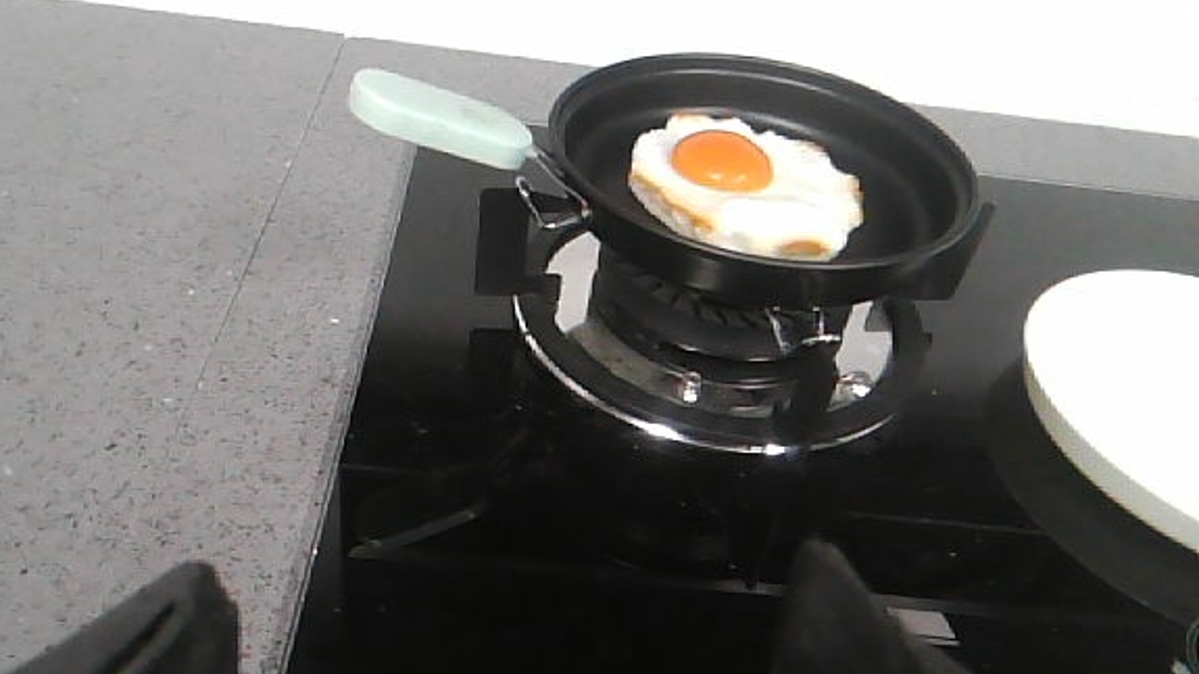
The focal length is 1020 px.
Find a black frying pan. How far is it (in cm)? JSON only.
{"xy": [826, 105], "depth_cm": 44.9}
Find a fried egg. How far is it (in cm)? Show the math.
Position in the image: (737, 188)
Edge pixels: (632, 153), (859, 223)
Span in pixels = √((859 - 632)² + (223 - 153)²) = 238 px
True span ≈ 9.2 cm
Depth = focal length · true span / span in pixels = 1020 · 9.2 / 238 = 39.4 cm
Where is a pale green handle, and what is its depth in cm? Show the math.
Position in the image: (403, 107)
Edge pixels: (351, 91), (527, 148)
Span in pixels = √((527 - 351)² + (148 - 91)²) = 185 px
True span ≈ 6.1 cm
Depth = focal length · true span / span in pixels = 1020 · 6.1 / 185 = 33.6 cm
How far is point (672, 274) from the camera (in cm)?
35.7
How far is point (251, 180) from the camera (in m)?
0.511
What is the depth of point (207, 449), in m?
0.370
